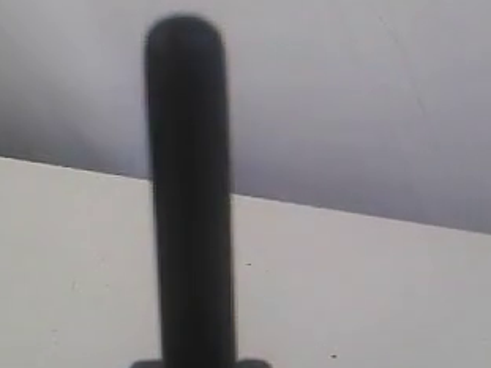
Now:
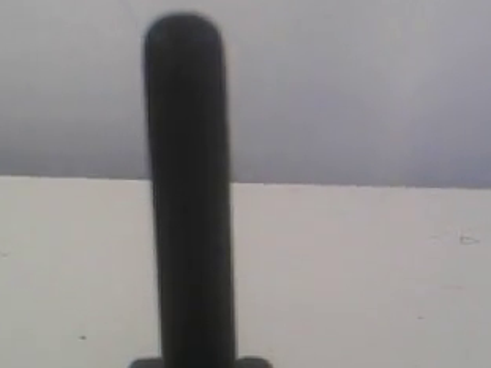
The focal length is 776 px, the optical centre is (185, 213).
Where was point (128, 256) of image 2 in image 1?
[382, 283]
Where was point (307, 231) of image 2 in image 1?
out of view
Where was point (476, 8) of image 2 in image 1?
out of view
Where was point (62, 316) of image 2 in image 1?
[317, 327]
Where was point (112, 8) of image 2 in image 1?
[393, 56]
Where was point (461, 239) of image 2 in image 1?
out of view
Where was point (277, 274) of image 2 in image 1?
out of view
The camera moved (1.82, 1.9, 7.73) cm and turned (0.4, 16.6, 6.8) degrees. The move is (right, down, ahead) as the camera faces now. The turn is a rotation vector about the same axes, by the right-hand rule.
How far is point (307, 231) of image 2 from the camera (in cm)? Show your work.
Match in image 1: out of view, so can't triangulate
Estimated depth ≈ 47.6 cm
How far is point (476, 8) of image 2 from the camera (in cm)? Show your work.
Match in image 1: out of view, so can't triangulate
Estimated depth ≈ 44.9 cm
